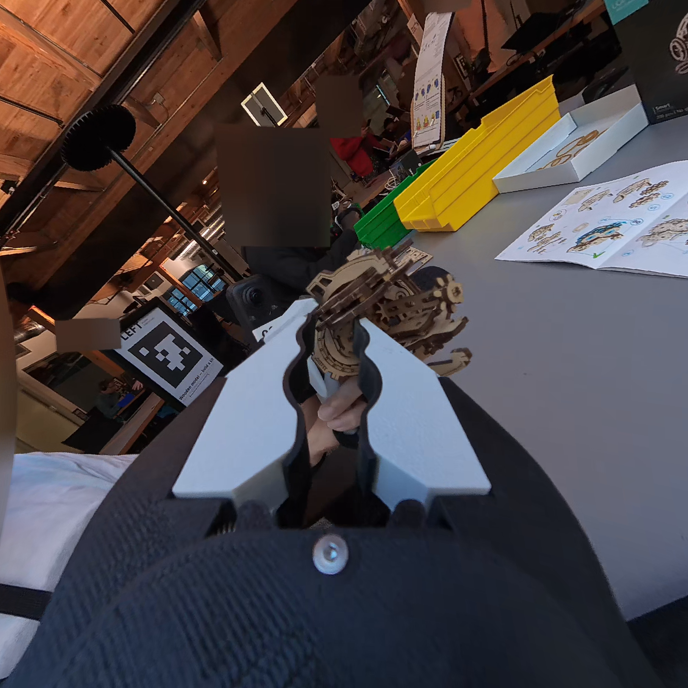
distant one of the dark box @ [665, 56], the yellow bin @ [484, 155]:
yellow bin
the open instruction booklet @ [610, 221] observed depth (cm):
31.6
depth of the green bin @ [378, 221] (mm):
863
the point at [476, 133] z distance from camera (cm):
73.0
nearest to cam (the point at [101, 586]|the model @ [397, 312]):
point at [101, 586]
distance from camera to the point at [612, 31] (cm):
184.1
